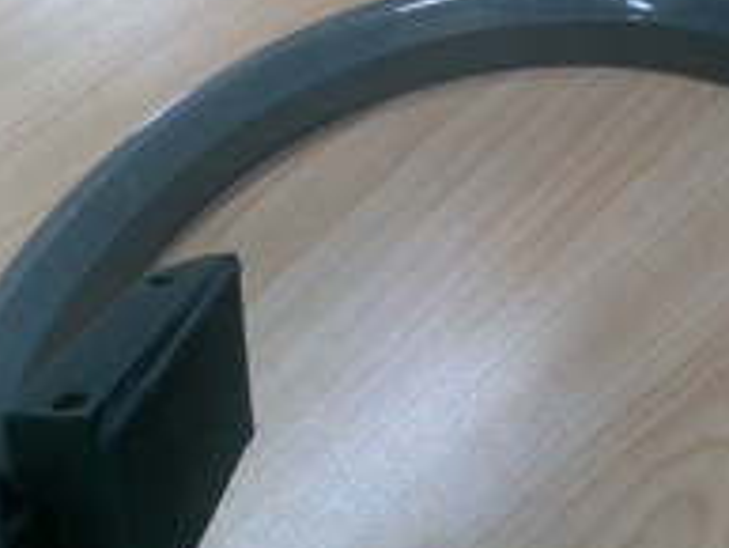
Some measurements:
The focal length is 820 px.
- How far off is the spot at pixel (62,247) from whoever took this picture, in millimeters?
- 181mm.
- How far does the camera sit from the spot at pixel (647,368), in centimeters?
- 16.8cm.
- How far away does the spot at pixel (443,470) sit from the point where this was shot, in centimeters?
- 16.4cm.
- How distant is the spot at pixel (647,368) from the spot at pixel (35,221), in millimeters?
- 148mm.
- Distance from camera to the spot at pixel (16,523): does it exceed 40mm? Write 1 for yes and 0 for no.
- 1
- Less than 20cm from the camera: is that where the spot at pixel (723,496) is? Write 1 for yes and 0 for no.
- 1
